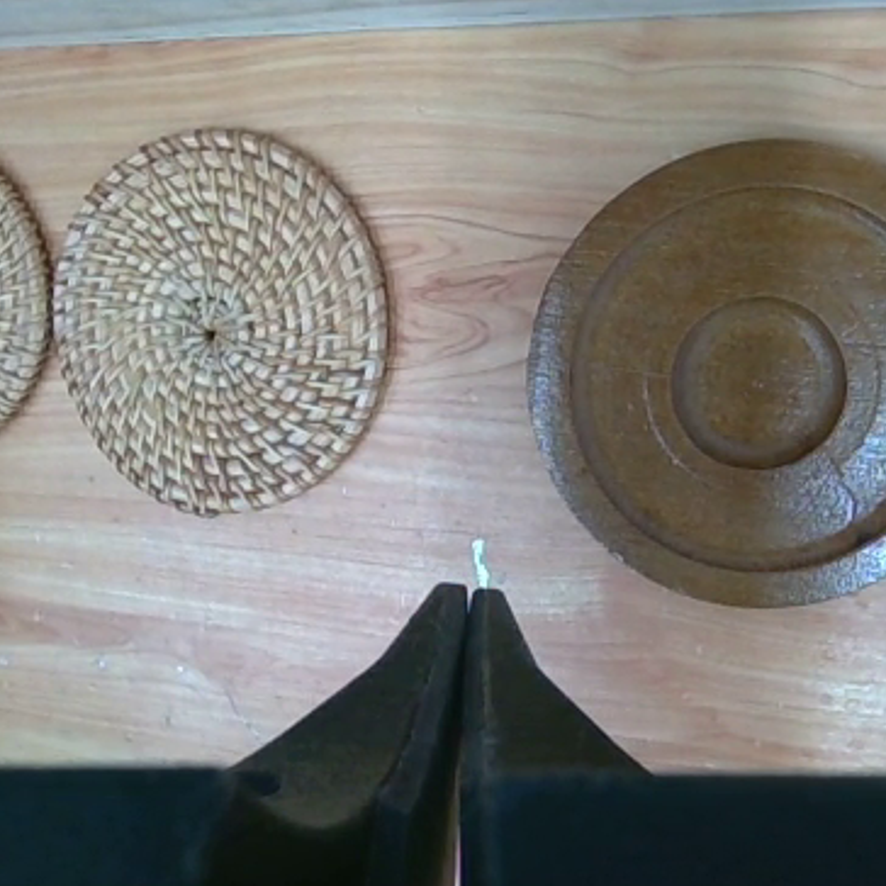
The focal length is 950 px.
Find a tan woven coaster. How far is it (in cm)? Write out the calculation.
Pixel: (220, 293)
Edge pixels: (221, 132), (221, 512)
Apparent span = 512 - 132 = 380 px
Physical span ≈ 10.6 cm
Distance = focal length * physical span / apparent span = 950 * 10.6 / 380 = 26.5 cm
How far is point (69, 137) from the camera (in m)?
0.276
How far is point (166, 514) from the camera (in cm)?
28.5
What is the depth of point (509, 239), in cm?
24.3
